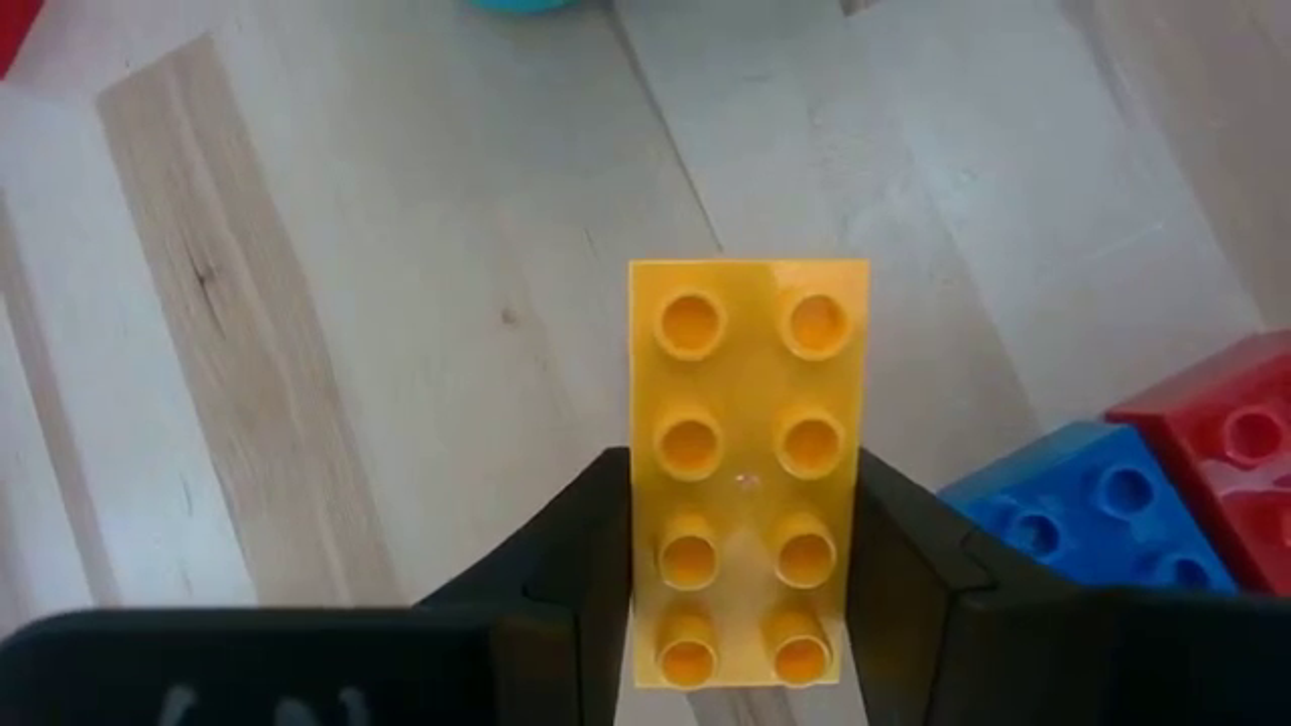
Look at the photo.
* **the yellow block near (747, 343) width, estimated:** 3 cm
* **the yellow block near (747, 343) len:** 6 cm
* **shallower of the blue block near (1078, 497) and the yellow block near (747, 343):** the yellow block
